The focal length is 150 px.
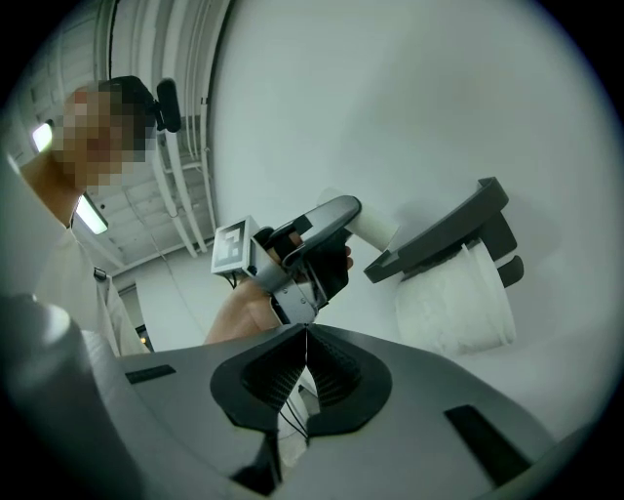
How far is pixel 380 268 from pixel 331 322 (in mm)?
354

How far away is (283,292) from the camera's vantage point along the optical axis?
0.155 m

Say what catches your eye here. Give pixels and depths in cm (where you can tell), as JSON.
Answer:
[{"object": "roll", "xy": [452, 305]}, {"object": "holder", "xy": [443, 239], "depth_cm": 10.1}]

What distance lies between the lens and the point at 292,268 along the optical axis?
0.164 meters

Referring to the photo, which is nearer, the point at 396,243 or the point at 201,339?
the point at 396,243

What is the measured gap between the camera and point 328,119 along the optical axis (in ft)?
0.725

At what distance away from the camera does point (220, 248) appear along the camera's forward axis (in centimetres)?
16.7

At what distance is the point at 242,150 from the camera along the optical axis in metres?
0.534

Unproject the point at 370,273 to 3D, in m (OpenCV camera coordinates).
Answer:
(0.075, 0.031, 0.178)

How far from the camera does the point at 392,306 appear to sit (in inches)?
10.11

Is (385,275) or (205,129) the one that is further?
(205,129)

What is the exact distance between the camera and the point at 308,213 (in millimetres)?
152

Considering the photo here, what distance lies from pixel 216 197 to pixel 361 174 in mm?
1609

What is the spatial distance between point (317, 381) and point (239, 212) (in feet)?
2.989

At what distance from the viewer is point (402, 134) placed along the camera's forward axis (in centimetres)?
15.2

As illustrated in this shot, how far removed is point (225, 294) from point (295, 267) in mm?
2118

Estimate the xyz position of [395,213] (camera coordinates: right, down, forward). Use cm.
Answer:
(12.9, -5.5, 20.4)

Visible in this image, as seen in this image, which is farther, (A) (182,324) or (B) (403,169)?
(A) (182,324)
